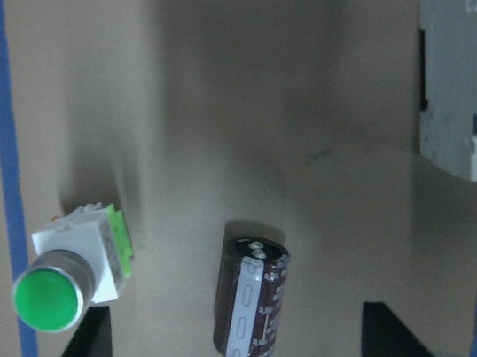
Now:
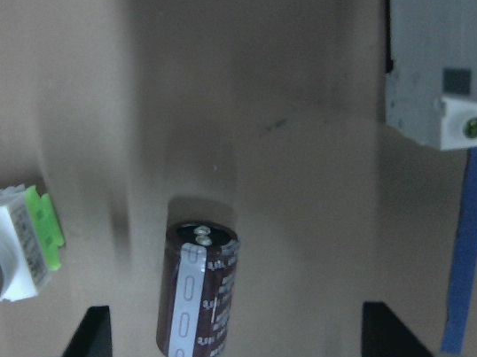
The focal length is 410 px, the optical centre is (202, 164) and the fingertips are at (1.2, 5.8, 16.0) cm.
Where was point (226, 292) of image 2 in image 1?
[278, 300]
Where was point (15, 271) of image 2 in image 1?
[102, 277]
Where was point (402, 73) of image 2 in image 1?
[436, 113]
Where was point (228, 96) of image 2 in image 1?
[279, 128]
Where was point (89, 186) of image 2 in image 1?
[156, 205]
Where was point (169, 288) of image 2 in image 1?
[229, 295]
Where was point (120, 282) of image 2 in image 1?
[179, 289]
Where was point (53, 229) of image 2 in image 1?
[125, 241]
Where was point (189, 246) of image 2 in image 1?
[248, 259]
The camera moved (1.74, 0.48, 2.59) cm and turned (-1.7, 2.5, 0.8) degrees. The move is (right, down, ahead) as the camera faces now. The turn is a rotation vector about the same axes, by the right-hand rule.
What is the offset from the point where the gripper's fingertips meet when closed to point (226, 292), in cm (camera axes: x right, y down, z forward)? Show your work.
In image 1: (278, 300)
Lens distortion: small
Corrected for the turn = (278, 300) rotated by (1.7, -2.5, -0.8) degrees = (261, 285)
Shift in x = 261 - 226 = 35 px
Pixels from centre = 261 - 202 = 59 px
Depth = (focal length * move right - pixels from centre * move ahead) / shift = (410 * 1.74 - 59 * 2.59) / 35 = (713.4 - 152.81) / 35 = 560.59 / 35 = 16.0 cm
Right of the camera = (x - centre x) * depth / focal length = (226 - 202) * 16.0 / 410 = 0.9 cm
Down from the camera = (y - centre y) * depth / focal length = (292 - 164) * 16.0 / 410 = 5.0 cm
From the fingertips = (right, down, depth) - fingertips = (0.9, 5.0, 16.0) - (1.2, 5.8, 16.0) = (-0.3, -0.8, 0.0) cm
Between the fingers? yes
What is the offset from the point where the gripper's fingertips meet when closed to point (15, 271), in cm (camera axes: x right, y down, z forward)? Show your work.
In image 1: (102, 277)
Lens distortion: small
Corrected for the turn = (102, 277) rotated by (1.7, -2.5, -0.8) degrees = (85, 267)
Shift in x = 85 - 15 = 70 px
Pixels from centre = 85 - 202 = -117 px
Depth = (focal length * move right - pixels from centre * move ahead) / shift = (410 * 1.74 - (-117) * 2.59) / 70 = (713.4 - (-303.03)) / 70 = 1016.43 / 70 = 14.5 cm
Right of the camera = (x - centre x) * depth / focal length = (15 - 202) * 14.5 / 410 = -6.6 cm
Down from the camera = (y - centre y) * depth / focal length = (271 - 164) * 14.5 / 410 = 3.8 cm
From the fingertips = (right, down, depth) - fingertips = (-6.6, 3.8, 14.5) - (1.2, 5.8, 16.0) = (-7.8, -2.0, -1.5) cm
Between the fingers? no
